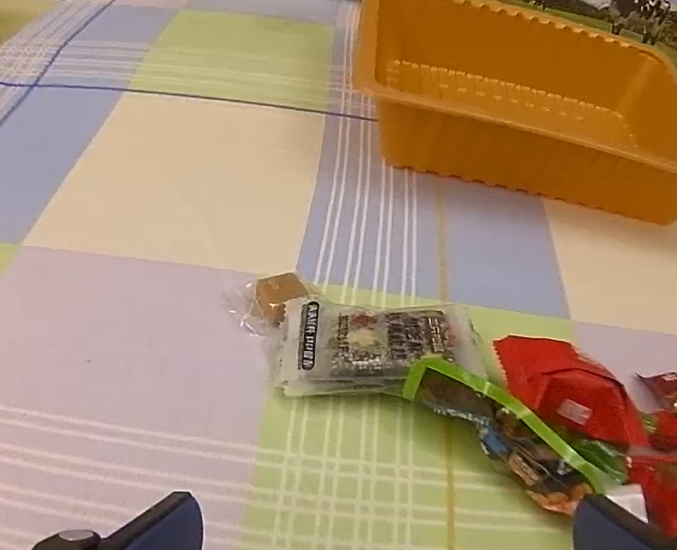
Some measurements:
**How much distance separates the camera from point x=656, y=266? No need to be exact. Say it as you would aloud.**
thirty-eight centimetres

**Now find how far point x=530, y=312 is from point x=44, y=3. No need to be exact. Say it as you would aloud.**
one hundred eleven centimetres

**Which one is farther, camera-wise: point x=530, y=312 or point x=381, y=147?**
point x=381, y=147

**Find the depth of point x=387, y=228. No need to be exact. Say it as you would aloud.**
thirty-six centimetres

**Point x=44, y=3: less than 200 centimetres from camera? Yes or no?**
yes

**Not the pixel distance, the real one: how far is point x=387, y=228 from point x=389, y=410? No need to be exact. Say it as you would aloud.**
thirteen centimetres

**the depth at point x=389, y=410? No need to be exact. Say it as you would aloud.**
twenty-seven centimetres

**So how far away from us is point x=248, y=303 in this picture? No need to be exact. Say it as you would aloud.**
thirty centimetres

